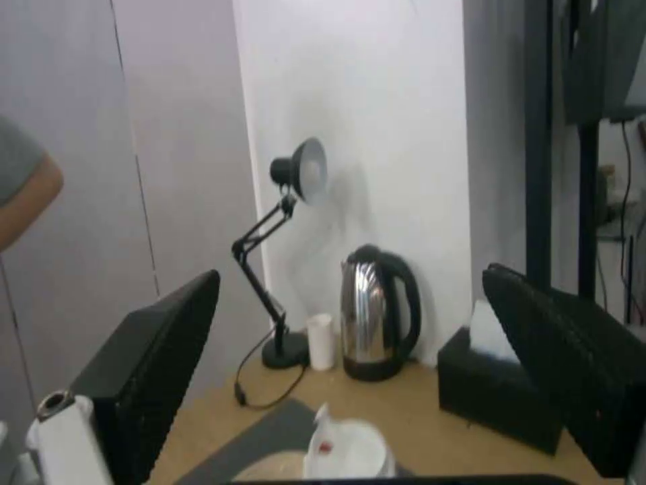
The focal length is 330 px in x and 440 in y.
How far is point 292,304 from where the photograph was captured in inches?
48.65

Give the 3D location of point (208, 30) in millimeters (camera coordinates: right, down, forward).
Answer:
(-388, -546, 1105)

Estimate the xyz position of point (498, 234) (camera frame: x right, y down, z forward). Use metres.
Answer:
(0.402, -0.019, 0.747)

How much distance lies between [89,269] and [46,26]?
0.541 m

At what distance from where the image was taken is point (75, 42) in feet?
3.164

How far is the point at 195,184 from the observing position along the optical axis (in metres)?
1.160

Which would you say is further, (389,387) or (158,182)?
(158,182)

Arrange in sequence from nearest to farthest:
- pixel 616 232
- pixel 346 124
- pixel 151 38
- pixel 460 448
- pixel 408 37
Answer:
pixel 460 448, pixel 408 37, pixel 346 124, pixel 151 38, pixel 616 232

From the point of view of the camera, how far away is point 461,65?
0.638 m

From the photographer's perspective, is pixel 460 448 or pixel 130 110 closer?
pixel 460 448

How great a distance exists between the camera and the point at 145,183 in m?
1.092

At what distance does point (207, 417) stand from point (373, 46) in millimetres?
756

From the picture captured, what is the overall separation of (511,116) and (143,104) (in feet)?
3.508

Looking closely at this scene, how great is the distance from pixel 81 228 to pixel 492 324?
116.7cm

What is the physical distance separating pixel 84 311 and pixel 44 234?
8.30 inches

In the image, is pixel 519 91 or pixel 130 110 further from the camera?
pixel 130 110

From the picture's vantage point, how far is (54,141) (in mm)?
967

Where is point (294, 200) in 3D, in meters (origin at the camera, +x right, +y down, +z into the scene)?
(-0.074, -0.085, 0.836)

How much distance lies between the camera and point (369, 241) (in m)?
0.896

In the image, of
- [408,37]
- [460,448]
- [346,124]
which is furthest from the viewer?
[346,124]

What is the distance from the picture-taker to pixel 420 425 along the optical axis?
63.8cm

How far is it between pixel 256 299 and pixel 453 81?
37.57 inches

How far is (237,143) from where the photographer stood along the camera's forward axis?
120.3 centimetres
